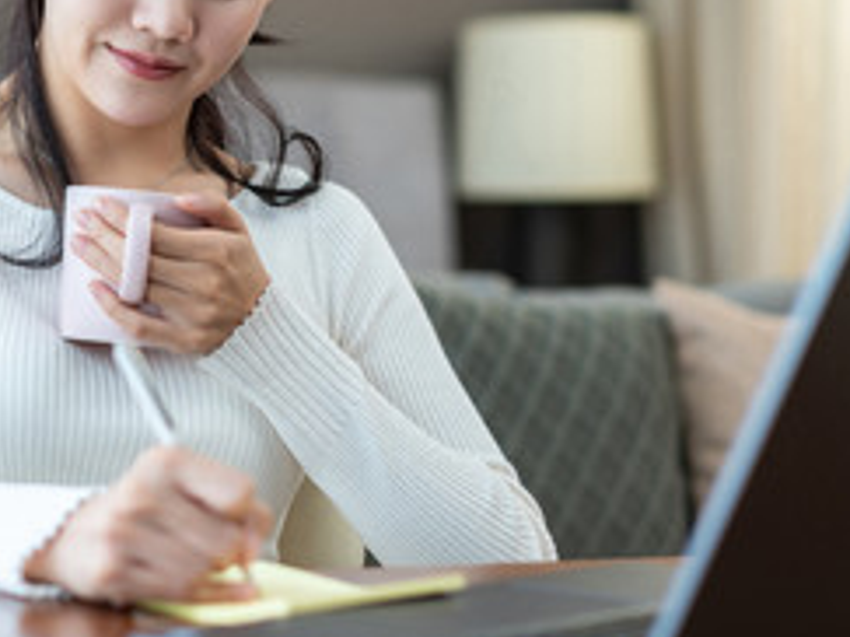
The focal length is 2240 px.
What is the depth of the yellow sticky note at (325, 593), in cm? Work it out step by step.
Endpoints: (160, 616), (456, 572)
Physical size ≈ 12.8 cm
Apparent size = √((456 - 160)² + (616 - 572)²) = 299 px
Depth = focal length · physical size / apparent size = 2240 · 12.8 / 299 = 95.9 cm
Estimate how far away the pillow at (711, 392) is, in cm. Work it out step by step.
Endpoints: (782, 314), (695, 505)
Physical size ≈ 27.7 cm
Apparent size = √((782 - 695)² + (505 - 314)²) = 210 px
Depth = focal length · physical size / apparent size = 2240 · 27.7 / 210 = 295.5 cm
